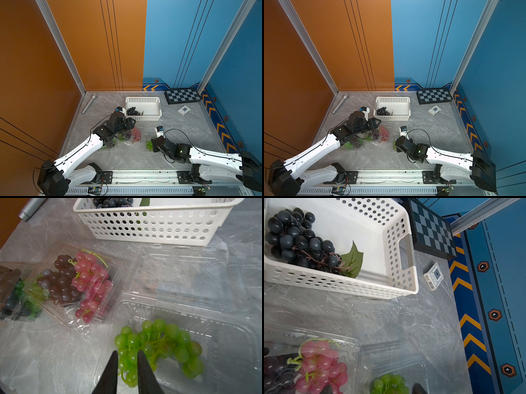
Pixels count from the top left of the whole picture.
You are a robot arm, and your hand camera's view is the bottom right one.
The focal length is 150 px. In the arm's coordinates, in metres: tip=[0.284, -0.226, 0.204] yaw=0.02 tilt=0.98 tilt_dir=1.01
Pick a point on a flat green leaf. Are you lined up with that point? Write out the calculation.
Flat green leaf: pixel (352, 258)
Going straight down, the gripper lands at: (308, 375)
Error right in the image ≈ 0.063 m
Error up in the image ≈ 0.188 m
Image right, in the arm's axes = (cos(yaw), sin(yaw)) = (cos(0.02), sin(0.02)) = (1.000, 0.020)
Image up, in the arm's axes = (-sin(yaw), cos(yaw)) = (-0.020, 1.000)
Move = error right × image right + error up × image up = 0.063 × (1.000, 0.020) + 0.188 × (-0.020, 1.000) = (0.059, 0.189) m
Target = tip + move = (0.284, -0.226) + (0.059, 0.189) = (0.343, -0.037) m
Length of the move = √(0.059² + 0.189²) = 0.198 m
Lined up (within 0.02 m)? 0.198 ≥ 0.02, so no
